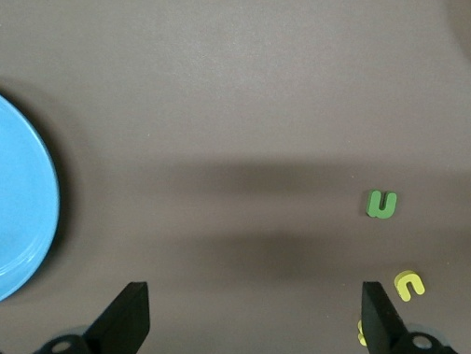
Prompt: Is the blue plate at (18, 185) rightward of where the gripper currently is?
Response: no

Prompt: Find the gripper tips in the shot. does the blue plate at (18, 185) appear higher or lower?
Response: higher

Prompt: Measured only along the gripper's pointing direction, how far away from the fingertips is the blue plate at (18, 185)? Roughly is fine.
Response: approximately 13 cm

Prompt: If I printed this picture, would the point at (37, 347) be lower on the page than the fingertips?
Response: yes

